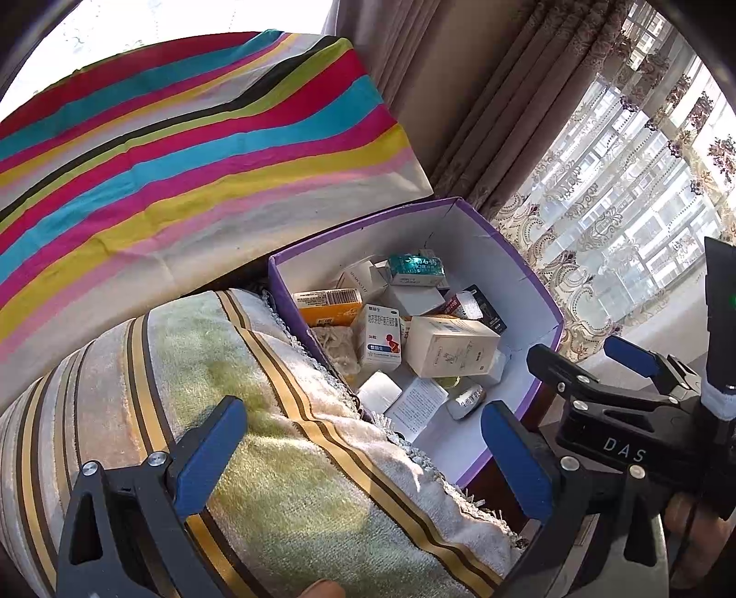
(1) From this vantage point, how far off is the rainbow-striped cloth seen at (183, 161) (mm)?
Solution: Its depth is about 259mm.
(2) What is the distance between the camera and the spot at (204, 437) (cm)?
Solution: I'd say 7.3cm.
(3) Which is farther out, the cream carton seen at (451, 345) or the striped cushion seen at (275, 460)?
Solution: The cream carton is deeper.
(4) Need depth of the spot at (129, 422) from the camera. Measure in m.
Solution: It's roughly 0.075m from the lens.
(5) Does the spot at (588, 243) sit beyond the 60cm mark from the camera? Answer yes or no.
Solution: yes
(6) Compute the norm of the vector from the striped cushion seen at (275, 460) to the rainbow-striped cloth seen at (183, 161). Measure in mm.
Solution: Estimated: 353mm.
